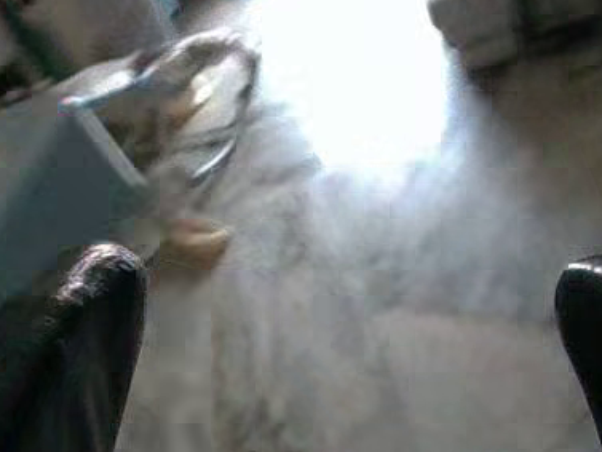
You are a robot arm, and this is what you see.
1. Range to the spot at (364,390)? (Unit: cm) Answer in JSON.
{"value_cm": 97.2}
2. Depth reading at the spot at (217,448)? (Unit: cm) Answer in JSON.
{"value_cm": 99.6}
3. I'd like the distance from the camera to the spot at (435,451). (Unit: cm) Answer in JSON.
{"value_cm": 86.0}
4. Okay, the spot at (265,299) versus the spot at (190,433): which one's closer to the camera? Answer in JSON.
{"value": "spot at (190,433)"}
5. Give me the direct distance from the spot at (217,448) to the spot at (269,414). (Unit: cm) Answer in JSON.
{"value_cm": 9.3}
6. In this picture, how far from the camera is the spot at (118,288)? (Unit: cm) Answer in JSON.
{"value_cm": 8.9}
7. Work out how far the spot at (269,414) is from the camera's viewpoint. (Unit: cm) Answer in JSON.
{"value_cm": 100.6}
